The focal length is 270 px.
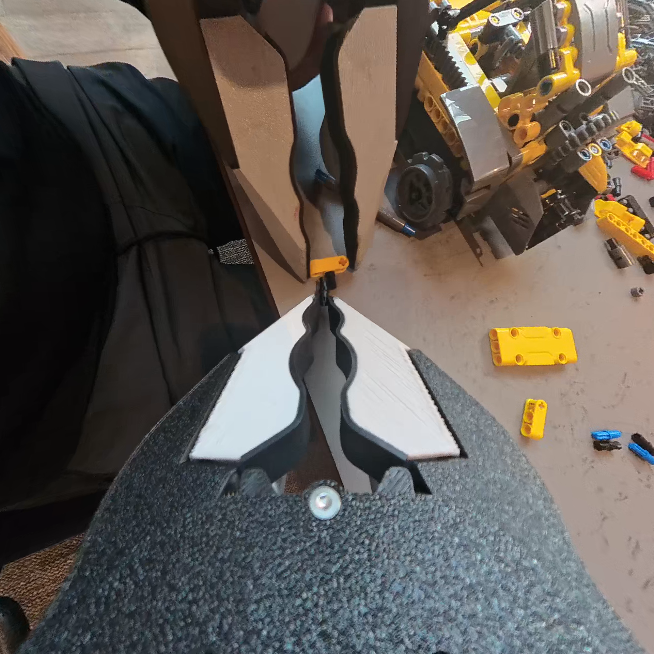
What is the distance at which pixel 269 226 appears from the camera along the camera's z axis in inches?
5.07

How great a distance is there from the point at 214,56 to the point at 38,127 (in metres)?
0.193

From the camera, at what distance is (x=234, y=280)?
28.4cm

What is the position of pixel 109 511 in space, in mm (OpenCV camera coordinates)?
(-43, 36, 54)

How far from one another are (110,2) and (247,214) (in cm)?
146.2

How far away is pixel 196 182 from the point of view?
294 mm

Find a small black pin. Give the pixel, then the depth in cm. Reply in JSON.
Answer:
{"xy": [325, 287], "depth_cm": 15.5}

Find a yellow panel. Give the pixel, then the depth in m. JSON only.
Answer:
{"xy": [532, 346], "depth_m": 0.172}

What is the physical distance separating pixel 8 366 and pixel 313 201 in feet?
0.663

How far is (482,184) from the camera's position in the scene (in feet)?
0.426

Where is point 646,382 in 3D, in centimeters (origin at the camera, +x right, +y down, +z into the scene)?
(22.5, 3.9, 19.3)

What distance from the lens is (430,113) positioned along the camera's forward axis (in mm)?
159

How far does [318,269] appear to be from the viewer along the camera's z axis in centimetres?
15.4

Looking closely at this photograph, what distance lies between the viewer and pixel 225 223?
34.5 cm

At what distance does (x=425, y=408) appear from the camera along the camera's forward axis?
75 mm

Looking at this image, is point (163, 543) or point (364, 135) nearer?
point (163, 543)

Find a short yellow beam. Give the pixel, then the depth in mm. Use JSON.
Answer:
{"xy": [533, 418], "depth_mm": 162}

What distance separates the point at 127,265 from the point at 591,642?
0.957 ft

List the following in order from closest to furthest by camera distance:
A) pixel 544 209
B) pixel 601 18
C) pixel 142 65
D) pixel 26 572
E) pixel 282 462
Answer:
pixel 282 462 < pixel 601 18 < pixel 544 209 < pixel 26 572 < pixel 142 65

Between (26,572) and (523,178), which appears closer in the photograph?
(523,178)
